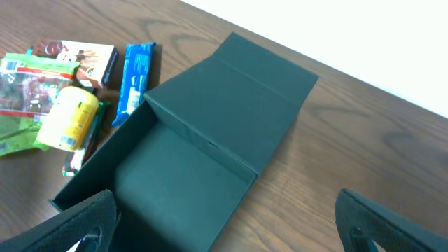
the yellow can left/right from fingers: left by 0.23 m
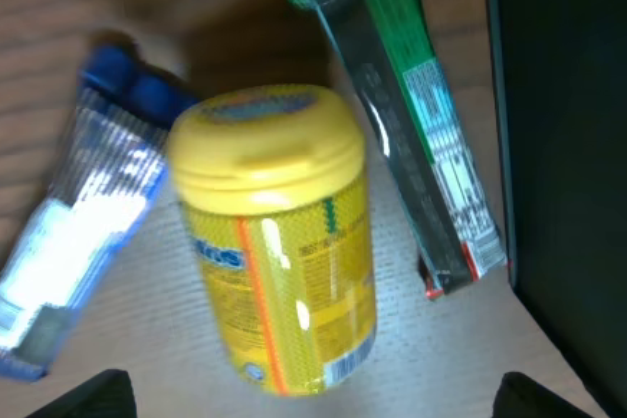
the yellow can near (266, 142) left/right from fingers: left by 0.01 m
